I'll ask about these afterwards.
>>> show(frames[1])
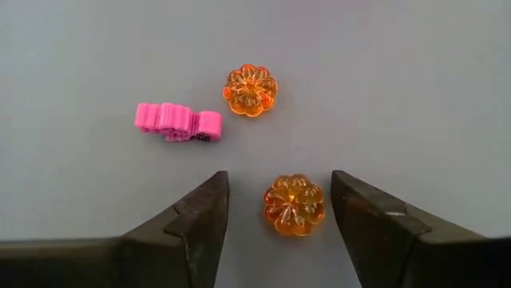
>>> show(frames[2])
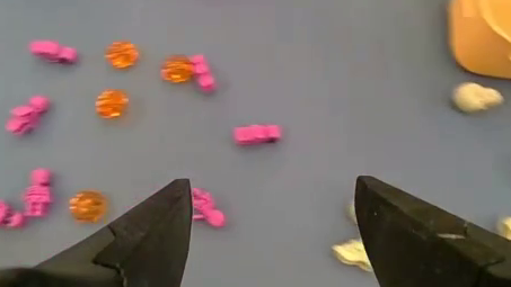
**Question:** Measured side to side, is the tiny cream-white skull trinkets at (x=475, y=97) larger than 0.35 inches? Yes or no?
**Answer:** Yes

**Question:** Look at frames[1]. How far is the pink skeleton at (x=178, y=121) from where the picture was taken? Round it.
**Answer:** 4 inches

